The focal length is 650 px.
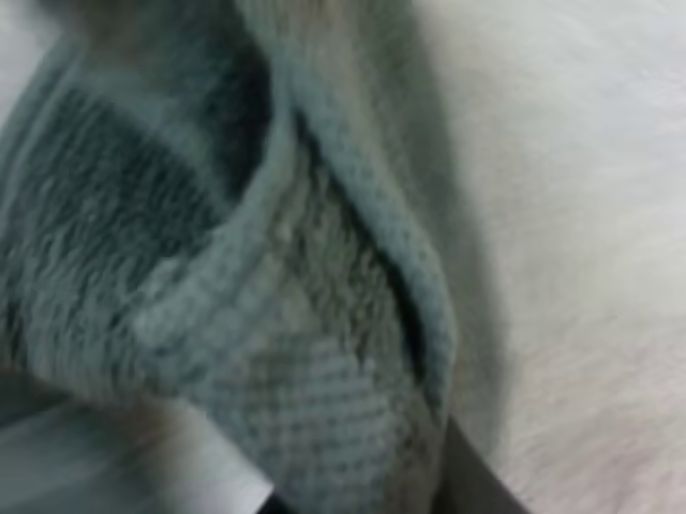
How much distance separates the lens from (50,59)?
0.387 ft

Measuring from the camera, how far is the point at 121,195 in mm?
117

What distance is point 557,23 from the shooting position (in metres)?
0.202

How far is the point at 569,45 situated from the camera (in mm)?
204

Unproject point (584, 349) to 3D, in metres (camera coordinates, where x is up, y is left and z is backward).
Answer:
(-0.025, -0.070, -0.200)

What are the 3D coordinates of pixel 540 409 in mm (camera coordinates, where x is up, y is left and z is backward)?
(-33, -43, -152)

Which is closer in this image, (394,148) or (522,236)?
(394,148)

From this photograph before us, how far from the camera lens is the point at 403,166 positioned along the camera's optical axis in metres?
0.135

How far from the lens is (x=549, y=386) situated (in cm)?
15.3

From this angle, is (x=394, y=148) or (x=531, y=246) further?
(x=531, y=246)

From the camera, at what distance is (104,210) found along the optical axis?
118 mm

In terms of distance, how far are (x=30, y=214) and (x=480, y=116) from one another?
0.096 meters

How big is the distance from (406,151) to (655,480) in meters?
0.171

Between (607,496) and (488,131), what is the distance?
0.473ft

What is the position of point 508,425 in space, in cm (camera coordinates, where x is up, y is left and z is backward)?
(-3.6, -3.5, -15.0)

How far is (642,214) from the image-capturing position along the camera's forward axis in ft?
0.721

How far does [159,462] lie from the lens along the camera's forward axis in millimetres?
128

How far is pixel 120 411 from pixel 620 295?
16.6 centimetres

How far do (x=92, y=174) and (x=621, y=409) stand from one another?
0.188 meters
